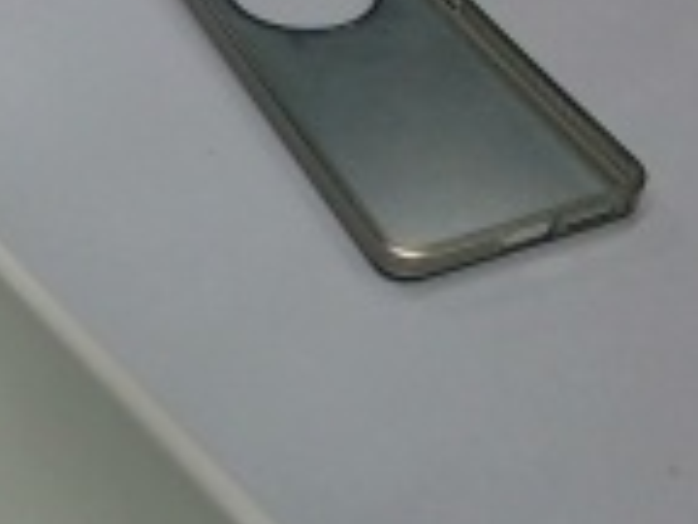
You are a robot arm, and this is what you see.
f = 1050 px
is point column 152, row 70 behind point column 235, row 264 depth-wise
[a] Yes
[b] No
a
quick check: point column 361, row 448 or point column 55, row 502 closer to cam?
[a] point column 55, row 502
[b] point column 361, row 448
a
Report the depth value at point column 99, row 453.
[a] 12.6 cm
[b] 7.3 cm
a
Could you tell me how far apart point column 361, row 448 and point column 99, row 453 really are?
[a] 5.8 cm
[b] 10.2 cm
[c] 3.3 cm
[d] 18.0 cm
b
Checking: how far is point column 269, row 157 from my camera right now?
[a] 28.5 cm
[b] 61.2 cm
[c] 131.6 cm
[d] 13.3 cm
a
Distance of point column 235, row 264 relative to point column 36, row 458?
[a] 5.3 cm
[b] 11.2 cm
b
From point column 55, row 502, how far is point column 269, row 157?
[a] 32.4 cm
[b] 15.0 cm
[c] 3.2 cm
[d] 7.0 cm
b
